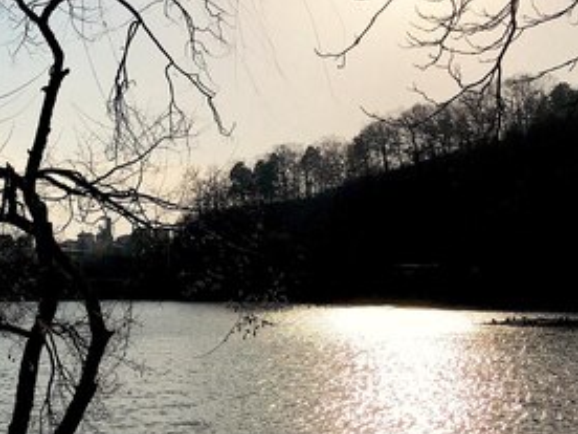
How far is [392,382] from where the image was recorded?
5836cm

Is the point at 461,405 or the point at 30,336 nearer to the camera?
the point at 30,336

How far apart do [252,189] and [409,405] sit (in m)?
37.5

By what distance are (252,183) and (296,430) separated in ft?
95.7

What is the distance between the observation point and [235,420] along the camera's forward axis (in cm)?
4303

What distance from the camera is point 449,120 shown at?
577cm

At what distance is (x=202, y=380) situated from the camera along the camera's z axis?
192 feet

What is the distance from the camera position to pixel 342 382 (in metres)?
58.7

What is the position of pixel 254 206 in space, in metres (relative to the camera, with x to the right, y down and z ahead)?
(-0.42, -0.13, 13.31)

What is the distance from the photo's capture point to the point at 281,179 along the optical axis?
1832cm

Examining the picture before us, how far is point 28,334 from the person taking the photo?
12.9 metres

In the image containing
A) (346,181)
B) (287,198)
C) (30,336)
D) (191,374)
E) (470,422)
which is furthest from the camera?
(346,181)

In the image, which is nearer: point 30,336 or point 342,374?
point 30,336

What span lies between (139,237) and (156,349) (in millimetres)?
66206

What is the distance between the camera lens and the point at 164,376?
196 feet

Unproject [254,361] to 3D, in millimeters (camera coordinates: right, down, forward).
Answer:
(-2314, 9474, 73080)

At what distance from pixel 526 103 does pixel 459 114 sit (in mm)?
360

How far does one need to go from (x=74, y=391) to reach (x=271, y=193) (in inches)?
139

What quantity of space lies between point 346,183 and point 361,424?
32.4m

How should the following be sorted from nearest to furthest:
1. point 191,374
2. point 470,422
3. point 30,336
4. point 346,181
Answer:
point 30,336 → point 470,422 → point 191,374 → point 346,181

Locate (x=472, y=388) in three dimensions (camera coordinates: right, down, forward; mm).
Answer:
(8689, 8237, 54942)

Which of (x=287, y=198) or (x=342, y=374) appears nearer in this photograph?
(x=287, y=198)

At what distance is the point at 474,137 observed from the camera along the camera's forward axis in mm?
5704
